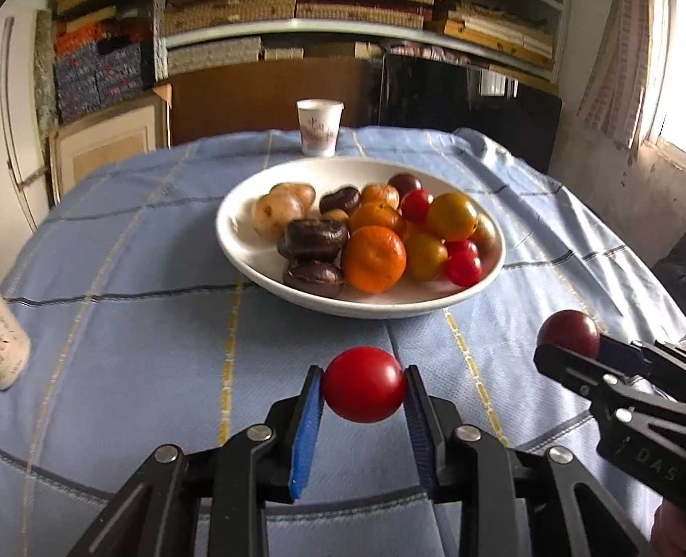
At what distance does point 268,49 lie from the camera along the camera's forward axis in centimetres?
102.4

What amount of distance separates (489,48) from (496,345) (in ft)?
4.984

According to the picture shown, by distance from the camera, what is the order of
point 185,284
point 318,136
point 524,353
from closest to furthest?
point 524,353 → point 185,284 → point 318,136

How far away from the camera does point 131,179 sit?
41.6 cm

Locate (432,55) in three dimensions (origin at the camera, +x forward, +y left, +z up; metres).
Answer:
(1.082, -0.374, 1.000)

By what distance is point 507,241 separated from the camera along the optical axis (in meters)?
0.315

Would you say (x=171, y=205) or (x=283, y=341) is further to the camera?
(x=171, y=205)

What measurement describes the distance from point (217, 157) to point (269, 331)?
0.394 metres

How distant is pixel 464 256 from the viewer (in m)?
0.211

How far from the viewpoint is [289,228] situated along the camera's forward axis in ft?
0.667

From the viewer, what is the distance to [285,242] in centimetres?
20.4

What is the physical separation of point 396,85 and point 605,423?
128.9cm

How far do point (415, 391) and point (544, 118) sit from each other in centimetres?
167.8

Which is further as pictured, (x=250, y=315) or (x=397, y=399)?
(x=250, y=315)

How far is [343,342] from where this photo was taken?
0.202m

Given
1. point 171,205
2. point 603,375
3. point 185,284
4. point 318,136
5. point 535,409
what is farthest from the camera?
point 318,136

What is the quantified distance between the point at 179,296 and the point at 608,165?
1700 mm

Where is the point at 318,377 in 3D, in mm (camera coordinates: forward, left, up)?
(111, 9, -36)

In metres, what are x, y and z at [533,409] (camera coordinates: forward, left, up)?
(0.164, -0.125, -0.085)

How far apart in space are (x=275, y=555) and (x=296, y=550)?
0.035 ft

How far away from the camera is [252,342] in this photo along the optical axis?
198mm

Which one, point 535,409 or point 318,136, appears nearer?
point 535,409

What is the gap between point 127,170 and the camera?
0.450 m
